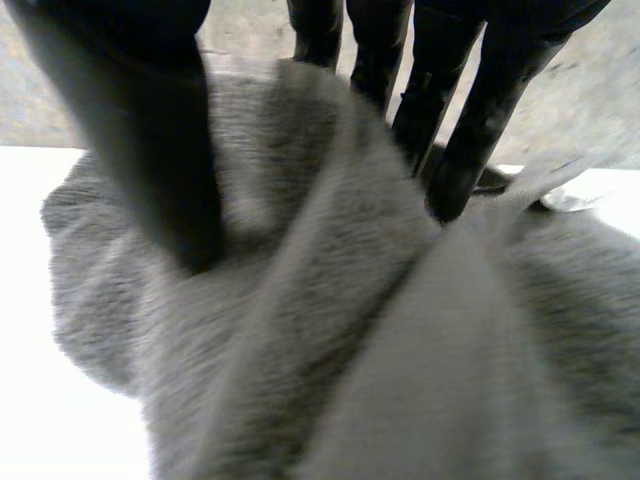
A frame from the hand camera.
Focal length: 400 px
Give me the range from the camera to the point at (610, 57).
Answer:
0.406 m from the camera.
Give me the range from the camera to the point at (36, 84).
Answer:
0.586 m from the camera.
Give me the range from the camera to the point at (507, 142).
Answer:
0.459 m from the camera.
